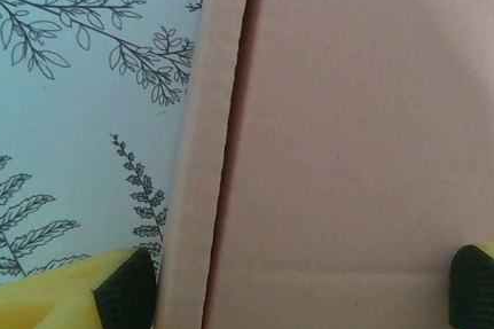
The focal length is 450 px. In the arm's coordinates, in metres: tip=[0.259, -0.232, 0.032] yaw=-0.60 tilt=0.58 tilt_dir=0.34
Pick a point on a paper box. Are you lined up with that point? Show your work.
Paper box: at (426, 80)
Spot straight below the gripper: (305, 268)
Offset right in the picture ≈ 0.020 m
Offset up in the picture ≈ 0.039 m
Picture right, in the arm's axes = (cos(yaw), sin(yaw)) = (cos(-0.60), sin(-0.60)) = (0.825, -0.565)
Picture up, in the arm's axes = (-sin(yaw), cos(yaw)) = (0.565, 0.825)
Move = offset right × picture right + offset up × picture up = 0.020 × (0.825, -0.565) + 0.039 × (0.565, 0.825) = (0.039, 0.021) m
New position = tip + move = (0.259, -0.232) + (0.039, 0.021) = (0.298, -0.211) m
Length of the move = √(0.039² + 0.021²) = 0.044 m
Lined up (within 0.02 m)? 0.044 ≥ 0.02, so no
